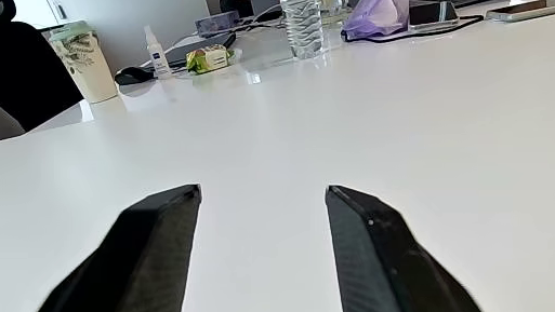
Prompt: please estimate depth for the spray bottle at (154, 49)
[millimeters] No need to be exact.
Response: 735 millimetres.

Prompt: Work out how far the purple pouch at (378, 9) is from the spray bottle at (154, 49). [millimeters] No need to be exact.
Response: 478 millimetres.

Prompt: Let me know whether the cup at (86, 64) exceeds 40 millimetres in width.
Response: Yes.

